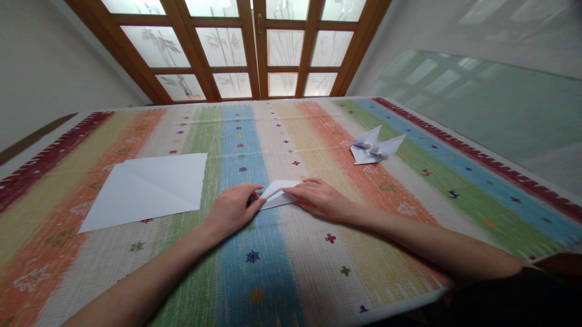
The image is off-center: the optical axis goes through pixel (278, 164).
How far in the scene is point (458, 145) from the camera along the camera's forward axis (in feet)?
1.613

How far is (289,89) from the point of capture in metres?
1.925

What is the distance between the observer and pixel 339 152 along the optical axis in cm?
43.6

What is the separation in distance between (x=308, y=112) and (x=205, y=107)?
17.73 inches

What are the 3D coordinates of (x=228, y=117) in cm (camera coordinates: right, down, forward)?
(-19.9, -24.4, 55.8)

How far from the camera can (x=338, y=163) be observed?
15.85 inches

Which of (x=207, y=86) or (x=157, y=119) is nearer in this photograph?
(x=157, y=119)

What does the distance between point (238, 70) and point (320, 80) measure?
1.013 meters

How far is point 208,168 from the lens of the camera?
1.238 feet

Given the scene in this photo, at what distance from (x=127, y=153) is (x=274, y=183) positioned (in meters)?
0.449

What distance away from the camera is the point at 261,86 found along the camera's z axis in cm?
183.6

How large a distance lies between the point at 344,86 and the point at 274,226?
94.16 inches

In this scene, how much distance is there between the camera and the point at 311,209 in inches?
11.04

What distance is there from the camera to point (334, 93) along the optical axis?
78.20 inches

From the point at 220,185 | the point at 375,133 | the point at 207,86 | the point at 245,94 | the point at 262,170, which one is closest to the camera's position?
the point at 220,185

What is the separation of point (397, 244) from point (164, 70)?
94.06 inches

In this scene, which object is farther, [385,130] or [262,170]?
[385,130]

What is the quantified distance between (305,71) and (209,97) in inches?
50.60

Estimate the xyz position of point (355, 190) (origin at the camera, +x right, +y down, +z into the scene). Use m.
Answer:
(0.187, 0.086, 0.344)

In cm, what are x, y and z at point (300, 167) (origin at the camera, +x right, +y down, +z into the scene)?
(6.0, 1.0, 39.1)

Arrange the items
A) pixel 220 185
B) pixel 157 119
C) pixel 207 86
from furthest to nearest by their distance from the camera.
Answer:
pixel 207 86 → pixel 157 119 → pixel 220 185

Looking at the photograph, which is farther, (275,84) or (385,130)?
(275,84)

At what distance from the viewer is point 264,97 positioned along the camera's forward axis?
2013 millimetres
